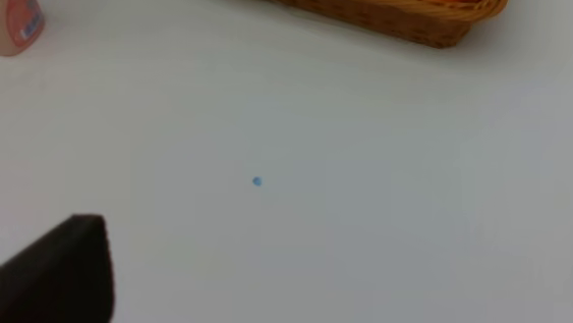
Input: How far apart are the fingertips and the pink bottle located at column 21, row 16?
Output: 44.9 cm
